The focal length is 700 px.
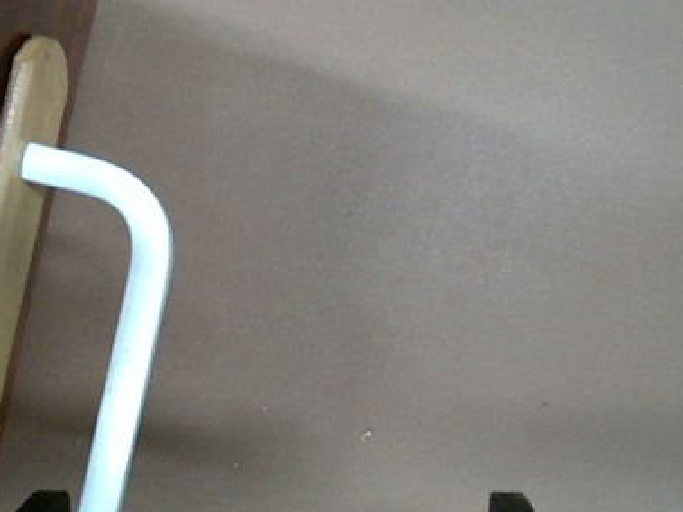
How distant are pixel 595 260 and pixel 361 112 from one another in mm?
117

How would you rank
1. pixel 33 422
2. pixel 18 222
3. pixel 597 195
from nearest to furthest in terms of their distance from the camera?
pixel 18 222 → pixel 33 422 → pixel 597 195

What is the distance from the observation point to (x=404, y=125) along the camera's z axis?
0.29 metres

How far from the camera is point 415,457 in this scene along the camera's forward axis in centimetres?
29.2

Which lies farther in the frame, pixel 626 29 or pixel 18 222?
pixel 626 29

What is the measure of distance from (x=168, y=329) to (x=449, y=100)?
150 mm

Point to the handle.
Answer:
[125, 366]

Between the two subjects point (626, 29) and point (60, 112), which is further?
point (626, 29)

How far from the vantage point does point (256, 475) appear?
28.6cm

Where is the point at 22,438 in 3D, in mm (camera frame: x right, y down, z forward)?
(-129, 74, 278)

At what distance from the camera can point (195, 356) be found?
0.28 m

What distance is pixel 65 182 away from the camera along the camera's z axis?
0.440ft

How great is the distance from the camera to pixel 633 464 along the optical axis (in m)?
0.30

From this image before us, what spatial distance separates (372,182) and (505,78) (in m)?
0.07

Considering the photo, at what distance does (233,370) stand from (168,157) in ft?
0.30

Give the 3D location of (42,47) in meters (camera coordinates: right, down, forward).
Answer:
(-0.061, -0.042, 0.140)

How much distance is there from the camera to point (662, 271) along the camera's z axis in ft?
0.99

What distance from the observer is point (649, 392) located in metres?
0.30
